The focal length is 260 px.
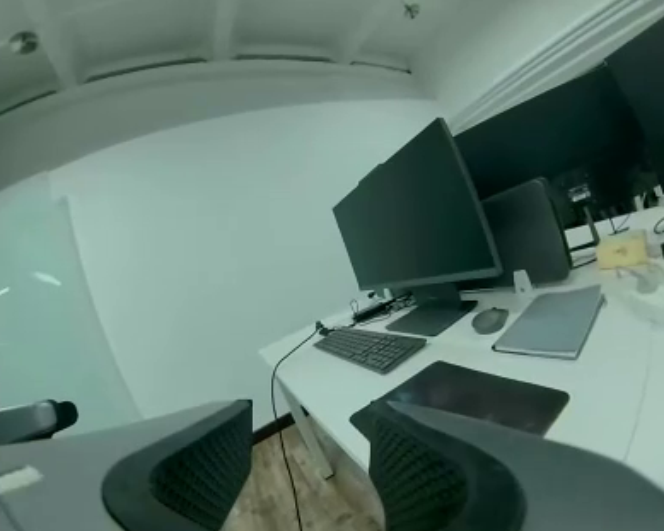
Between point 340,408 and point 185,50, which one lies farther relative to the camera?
point 185,50

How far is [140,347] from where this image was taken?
1.377 meters

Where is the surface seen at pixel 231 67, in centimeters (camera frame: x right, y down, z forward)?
(-99.2, -207.7, 217.7)

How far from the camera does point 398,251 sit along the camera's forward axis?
0.683m

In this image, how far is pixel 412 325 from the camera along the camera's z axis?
69.0cm

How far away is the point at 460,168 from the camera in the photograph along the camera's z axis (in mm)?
446

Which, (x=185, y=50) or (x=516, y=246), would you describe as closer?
(x=516, y=246)

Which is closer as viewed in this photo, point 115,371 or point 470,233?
point 470,233

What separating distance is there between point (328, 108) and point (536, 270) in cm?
258.0

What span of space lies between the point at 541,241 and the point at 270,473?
5.397 ft

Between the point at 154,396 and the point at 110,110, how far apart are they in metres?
2.390

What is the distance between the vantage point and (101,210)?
1.428 metres

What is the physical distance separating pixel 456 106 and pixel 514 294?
344.8cm

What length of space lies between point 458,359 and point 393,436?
432mm

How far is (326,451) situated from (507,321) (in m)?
1.291

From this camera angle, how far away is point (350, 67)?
286.2 centimetres

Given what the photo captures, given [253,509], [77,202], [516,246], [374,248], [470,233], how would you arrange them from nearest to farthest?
[470,233] < [516,246] < [374,248] < [253,509] < [77,202]

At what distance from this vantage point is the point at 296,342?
39.36 inches

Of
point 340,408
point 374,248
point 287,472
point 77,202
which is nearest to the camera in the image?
point 340,408

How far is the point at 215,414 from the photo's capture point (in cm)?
7.7

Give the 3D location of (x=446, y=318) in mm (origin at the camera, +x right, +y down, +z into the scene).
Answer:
(294, 133, 628)

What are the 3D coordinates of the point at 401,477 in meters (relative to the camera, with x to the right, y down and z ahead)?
(0.025, 0.071, 0.071)

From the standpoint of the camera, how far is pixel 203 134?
6.160ft
